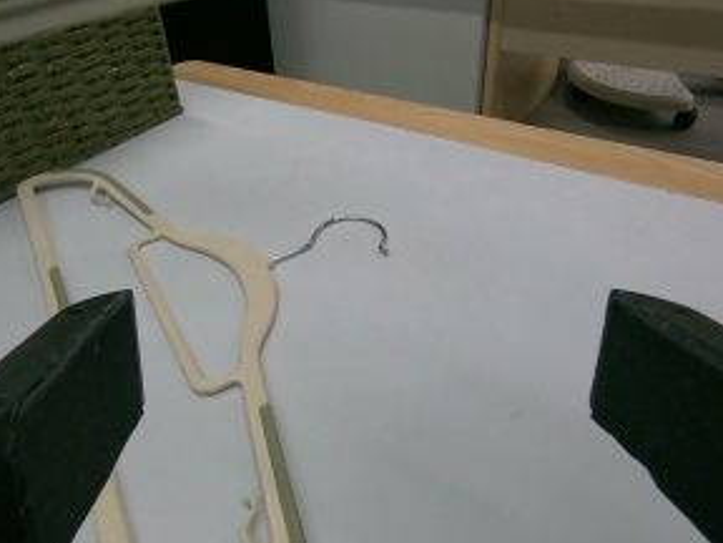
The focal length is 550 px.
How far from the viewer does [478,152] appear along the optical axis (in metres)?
0.43

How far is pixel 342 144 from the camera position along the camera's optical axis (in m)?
0.46

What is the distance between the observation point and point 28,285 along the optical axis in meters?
0.33

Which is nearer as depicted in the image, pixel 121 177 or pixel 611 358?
pixel 611 358

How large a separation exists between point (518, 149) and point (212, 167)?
259 millimetres

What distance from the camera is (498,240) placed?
34.7 centimetres

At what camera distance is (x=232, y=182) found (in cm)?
41.9

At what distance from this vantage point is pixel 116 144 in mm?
480

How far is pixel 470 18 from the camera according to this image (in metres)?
1.41

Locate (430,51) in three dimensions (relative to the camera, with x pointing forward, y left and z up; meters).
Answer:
(1.516, -0.185, 0.599)

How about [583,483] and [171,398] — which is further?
[171,398]

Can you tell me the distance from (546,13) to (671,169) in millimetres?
1082

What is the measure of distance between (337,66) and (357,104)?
1.22 metres

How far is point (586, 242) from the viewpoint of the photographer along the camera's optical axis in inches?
13.43

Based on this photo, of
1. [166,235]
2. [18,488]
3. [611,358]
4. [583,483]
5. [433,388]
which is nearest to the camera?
[18,488]

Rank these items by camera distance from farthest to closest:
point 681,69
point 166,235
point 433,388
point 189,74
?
point 681,69, point 189,74, point 166,235, point 433,388

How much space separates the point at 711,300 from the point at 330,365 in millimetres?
202

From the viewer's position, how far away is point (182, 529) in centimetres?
21.0

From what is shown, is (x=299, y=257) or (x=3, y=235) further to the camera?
(x=3, y=235)

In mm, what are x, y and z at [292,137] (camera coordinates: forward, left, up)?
(476, 61, 117)

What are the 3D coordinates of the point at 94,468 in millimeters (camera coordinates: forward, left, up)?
(75, 39, -28)

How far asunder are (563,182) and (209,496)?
0.31 metres

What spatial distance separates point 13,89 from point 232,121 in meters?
0.18
